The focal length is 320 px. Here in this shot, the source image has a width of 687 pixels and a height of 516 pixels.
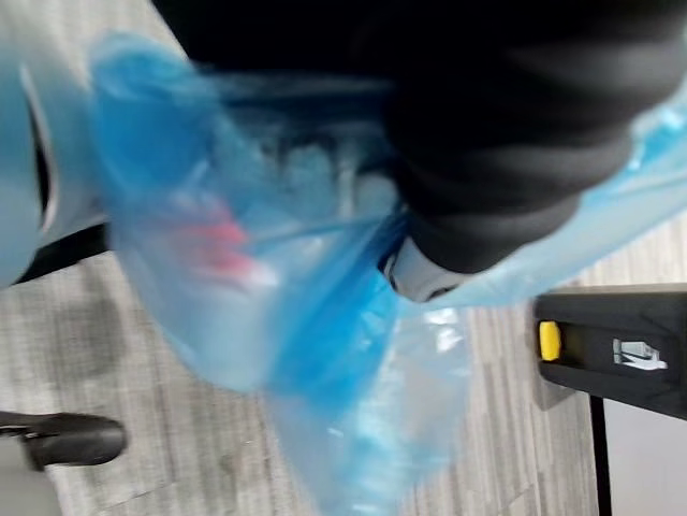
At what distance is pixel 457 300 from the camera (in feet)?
0.33

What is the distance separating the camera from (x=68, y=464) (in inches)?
18.17

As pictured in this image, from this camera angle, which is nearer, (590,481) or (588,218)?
(588,218)

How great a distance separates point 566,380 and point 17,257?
3.931 feet

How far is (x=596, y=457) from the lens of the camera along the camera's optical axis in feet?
4.02

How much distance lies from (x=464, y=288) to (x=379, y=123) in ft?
0.16

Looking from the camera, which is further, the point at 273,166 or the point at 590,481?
the point at 590,481

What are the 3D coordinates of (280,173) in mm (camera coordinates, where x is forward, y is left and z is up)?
(81, 18, 23)

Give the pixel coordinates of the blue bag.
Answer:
[321,354]

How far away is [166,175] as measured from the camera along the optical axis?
0.275 ft

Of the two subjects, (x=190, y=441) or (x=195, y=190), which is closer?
(x=195, y=190)

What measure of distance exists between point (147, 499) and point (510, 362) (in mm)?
957

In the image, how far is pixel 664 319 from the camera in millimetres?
764

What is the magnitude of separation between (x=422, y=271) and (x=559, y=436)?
4.648 ft

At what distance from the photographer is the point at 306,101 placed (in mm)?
67

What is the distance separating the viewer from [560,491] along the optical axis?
3.729 feet

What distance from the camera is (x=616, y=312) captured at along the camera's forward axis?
0.85 meters

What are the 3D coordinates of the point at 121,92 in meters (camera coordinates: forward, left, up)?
(0.070, 0.050, 0.037)
